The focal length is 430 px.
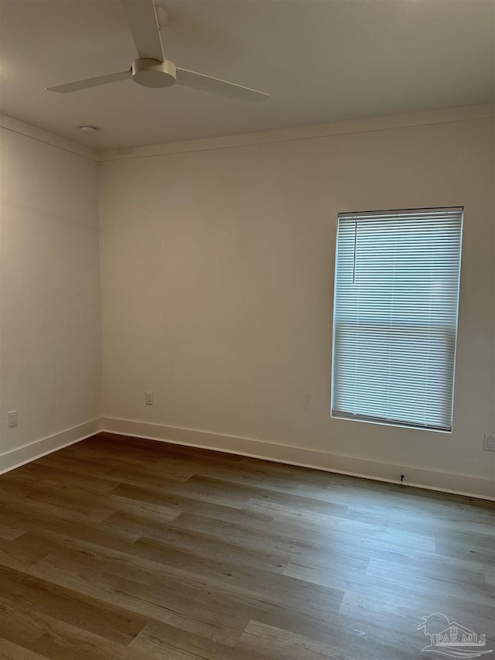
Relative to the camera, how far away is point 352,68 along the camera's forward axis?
238cm

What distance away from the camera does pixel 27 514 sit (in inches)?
106

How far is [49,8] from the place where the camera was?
1.89 m

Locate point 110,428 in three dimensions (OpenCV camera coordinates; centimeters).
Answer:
(-136, 98, 429)

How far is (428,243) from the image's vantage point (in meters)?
3.08

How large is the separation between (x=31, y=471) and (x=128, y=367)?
48.4 inches

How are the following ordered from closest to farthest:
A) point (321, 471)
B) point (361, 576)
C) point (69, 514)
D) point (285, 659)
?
point (285, 659), point (361, 576), point (69, 514), point (321, 471)

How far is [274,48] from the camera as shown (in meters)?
2.19

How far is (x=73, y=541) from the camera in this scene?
95.9 inches

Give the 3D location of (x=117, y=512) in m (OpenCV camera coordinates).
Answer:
(-0.83, 1.16, 2.75)

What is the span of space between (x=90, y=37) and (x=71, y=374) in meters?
2.71

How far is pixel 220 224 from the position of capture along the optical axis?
3658 mm

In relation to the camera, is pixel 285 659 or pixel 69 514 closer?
pixel 285 659

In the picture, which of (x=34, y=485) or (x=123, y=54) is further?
(x=34, y=485)

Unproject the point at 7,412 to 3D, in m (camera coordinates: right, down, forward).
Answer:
(-1.84, 0.63, 3.30)

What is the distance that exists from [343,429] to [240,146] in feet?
7.93

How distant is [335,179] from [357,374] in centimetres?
149

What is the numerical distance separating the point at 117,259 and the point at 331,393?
2.34m

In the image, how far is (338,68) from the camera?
2.38 meters

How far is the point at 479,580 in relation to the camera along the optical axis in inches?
84.7

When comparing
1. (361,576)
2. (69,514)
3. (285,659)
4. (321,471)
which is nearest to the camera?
(285,659)

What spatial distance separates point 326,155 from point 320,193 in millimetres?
285

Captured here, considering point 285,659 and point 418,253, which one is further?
point 418,253
